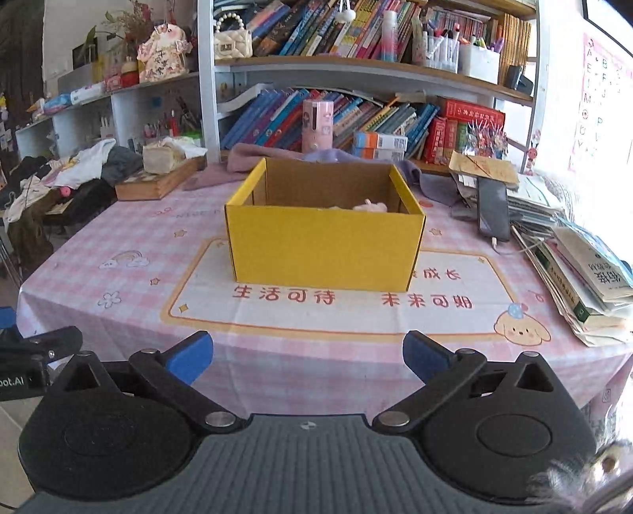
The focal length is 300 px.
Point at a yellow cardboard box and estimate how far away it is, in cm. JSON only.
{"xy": [287, 238], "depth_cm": 35.1}
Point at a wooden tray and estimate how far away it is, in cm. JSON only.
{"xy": [141, 186], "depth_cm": 62.5}
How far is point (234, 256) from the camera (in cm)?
37.5
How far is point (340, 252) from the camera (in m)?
0.36
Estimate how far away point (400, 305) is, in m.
0.37
